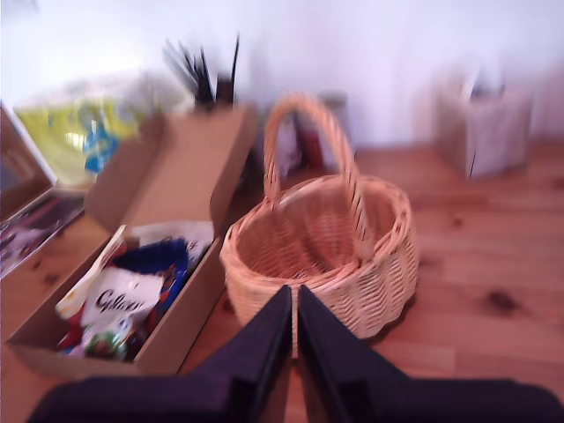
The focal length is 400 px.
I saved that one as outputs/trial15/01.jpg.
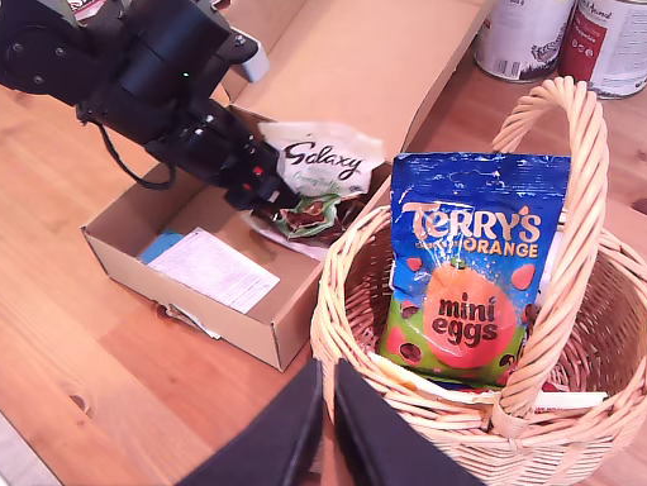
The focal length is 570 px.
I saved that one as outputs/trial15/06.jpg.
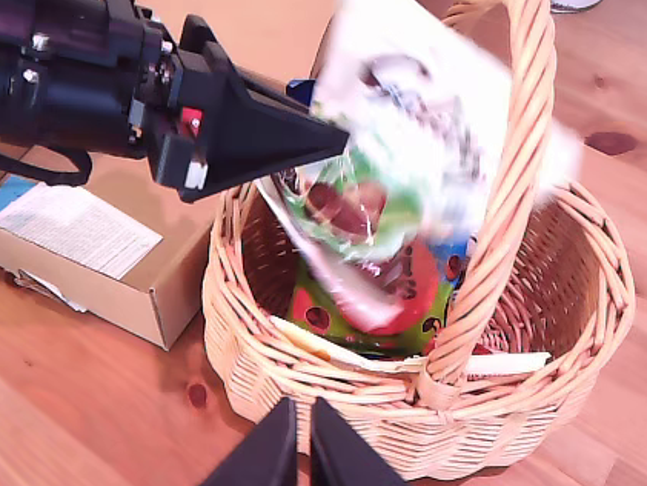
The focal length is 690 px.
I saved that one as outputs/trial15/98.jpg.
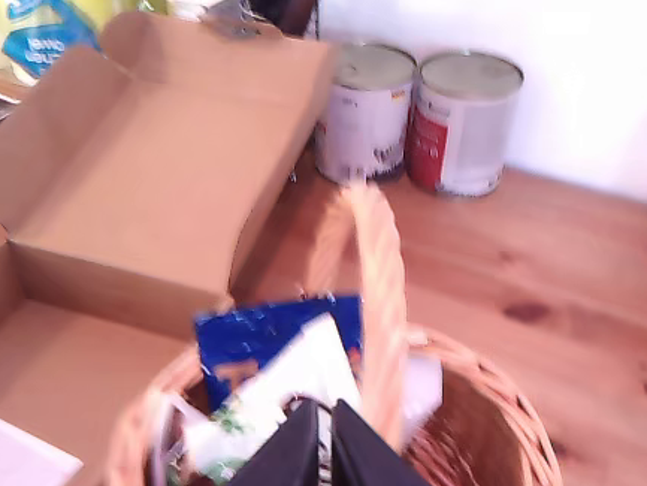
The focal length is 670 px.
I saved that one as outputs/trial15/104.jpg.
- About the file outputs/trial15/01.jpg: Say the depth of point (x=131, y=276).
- Maybe 18.5 inches.
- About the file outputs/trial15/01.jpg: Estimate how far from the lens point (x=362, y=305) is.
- It's roughly 15.2 inches from the lens.
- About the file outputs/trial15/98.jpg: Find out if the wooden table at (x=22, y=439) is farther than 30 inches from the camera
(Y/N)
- N
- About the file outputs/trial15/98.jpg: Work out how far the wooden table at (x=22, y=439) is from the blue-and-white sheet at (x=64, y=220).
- approx 6.4 inches
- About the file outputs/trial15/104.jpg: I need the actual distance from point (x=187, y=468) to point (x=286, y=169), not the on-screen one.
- Estimated: 11.5 inches.
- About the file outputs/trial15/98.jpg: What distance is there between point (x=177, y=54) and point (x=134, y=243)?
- roughly 9.6 inches
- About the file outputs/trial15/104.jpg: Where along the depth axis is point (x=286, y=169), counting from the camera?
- Its depth is about 22.0 inches.
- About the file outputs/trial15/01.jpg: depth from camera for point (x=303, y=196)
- Its depth is about 19.7 inches.
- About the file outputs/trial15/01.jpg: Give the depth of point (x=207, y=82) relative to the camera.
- 28.7 inches from the camera.
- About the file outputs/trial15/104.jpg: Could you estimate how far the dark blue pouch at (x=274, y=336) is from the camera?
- Roughly 13.8 inches from the viewpoint.
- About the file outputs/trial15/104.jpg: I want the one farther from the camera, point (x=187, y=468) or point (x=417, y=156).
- That's point (x=417, y=156).
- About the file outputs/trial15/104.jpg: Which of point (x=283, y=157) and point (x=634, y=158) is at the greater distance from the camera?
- Point (x=634, y=158), by depth.
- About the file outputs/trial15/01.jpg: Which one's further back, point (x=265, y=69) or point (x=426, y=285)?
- The more distant is point (x=265, y=69).
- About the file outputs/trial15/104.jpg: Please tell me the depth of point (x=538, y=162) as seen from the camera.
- 29.1 inches, roughly.
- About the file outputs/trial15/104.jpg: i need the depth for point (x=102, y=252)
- Approximately 20.3 inches.
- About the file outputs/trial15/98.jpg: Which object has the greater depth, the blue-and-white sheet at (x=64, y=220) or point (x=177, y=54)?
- The blue-and-white sheet at (x=64, y=220) is more distant.
